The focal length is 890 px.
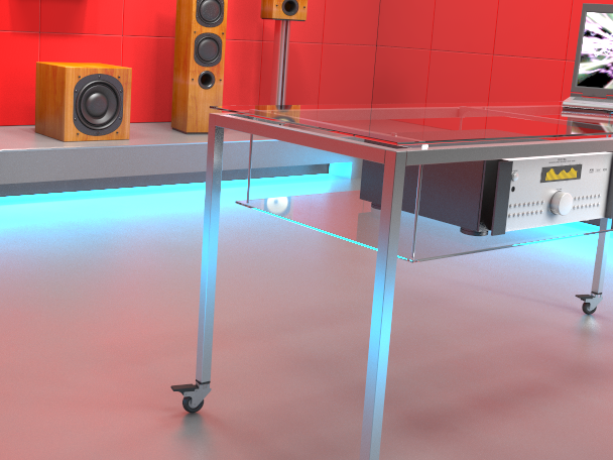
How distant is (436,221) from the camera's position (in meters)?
1.91

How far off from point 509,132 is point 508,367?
931mm

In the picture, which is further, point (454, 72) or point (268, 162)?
point (454, 72)

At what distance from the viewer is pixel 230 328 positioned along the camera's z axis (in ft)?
8.48

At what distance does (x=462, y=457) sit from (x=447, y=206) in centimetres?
54

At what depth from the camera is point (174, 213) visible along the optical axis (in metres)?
4.00

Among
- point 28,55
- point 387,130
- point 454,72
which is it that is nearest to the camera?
point 387,130

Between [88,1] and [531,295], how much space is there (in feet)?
9.58

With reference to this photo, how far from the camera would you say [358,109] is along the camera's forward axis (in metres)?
2.02

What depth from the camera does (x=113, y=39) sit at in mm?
4911

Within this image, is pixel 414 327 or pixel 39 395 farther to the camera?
pixel 414 327

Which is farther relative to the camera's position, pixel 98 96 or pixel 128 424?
pixel 98 96

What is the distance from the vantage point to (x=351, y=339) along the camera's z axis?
2581mm

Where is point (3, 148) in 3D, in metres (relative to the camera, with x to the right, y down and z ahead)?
(-1.35, -0.36, 3.88)

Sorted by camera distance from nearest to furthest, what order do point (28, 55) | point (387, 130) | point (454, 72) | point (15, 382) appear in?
point (387, 130) < point (15, 382) < point (28, 55) < point (454, 72)

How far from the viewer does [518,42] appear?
5345 millimetres

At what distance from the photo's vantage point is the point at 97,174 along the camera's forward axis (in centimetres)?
416

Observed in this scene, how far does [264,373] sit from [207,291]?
1.36 ft

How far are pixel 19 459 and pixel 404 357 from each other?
43.7 inches

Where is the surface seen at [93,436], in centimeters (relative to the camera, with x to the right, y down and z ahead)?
(-45, 43, 187)

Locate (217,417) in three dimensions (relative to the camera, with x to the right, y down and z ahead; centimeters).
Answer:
(-20, 42, 201)

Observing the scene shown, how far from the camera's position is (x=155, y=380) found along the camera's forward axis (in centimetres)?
218

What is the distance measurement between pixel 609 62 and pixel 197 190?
245 cm
